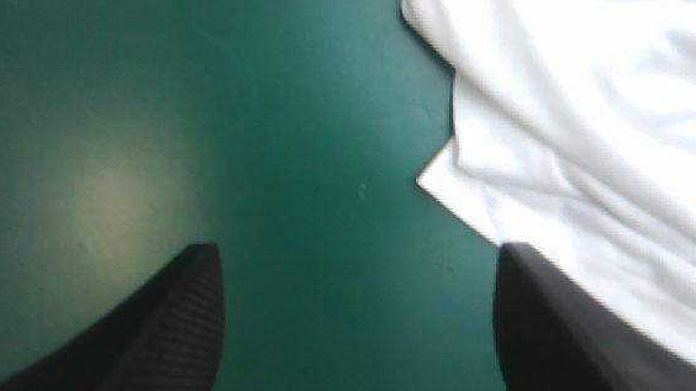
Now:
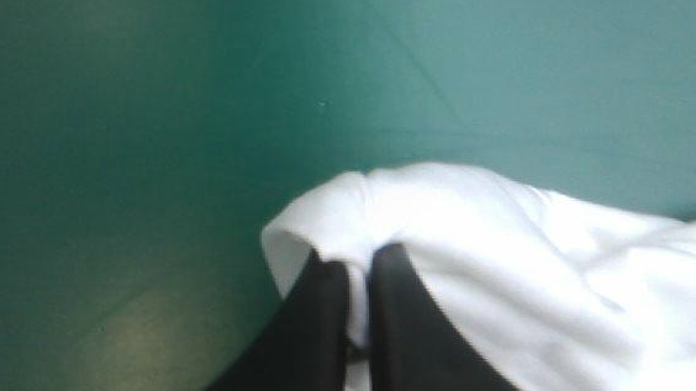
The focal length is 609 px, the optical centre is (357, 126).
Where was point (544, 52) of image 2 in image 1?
out of view
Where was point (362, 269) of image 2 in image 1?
moved
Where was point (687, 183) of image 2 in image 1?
out of view
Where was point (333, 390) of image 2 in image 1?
on the gripper
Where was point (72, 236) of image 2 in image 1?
out of view
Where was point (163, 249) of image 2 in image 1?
out of view
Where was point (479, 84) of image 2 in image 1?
out of view
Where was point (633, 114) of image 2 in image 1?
out of view
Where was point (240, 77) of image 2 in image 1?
out of view
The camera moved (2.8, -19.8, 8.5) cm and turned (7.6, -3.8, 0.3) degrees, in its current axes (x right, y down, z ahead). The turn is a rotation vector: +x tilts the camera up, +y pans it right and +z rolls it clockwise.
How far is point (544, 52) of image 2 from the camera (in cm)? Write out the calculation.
In image 1: out of view, so can't triangulate
Depth by eye ≈ 22.0 cm
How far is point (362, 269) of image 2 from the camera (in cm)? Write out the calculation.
In image 1: it moved, so can't triangulate
Depth by eye ≈ 10.7 cm
